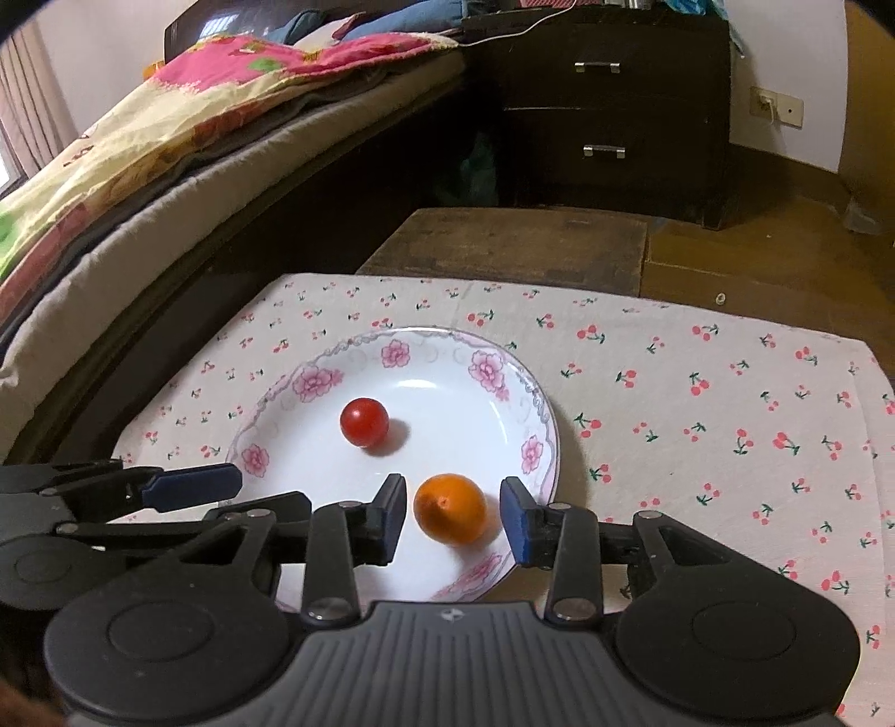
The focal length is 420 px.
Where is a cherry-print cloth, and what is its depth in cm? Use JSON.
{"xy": [728, 403], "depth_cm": 20.9}
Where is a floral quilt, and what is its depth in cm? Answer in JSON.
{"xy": [185, 135], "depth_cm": 30.8}
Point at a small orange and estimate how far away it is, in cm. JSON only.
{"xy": [451, 509], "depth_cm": 17.3}
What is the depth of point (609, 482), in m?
0.201
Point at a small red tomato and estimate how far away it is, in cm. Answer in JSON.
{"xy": [364, 421], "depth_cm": 22.7}
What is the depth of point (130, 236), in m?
0.273
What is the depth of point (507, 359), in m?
0.227
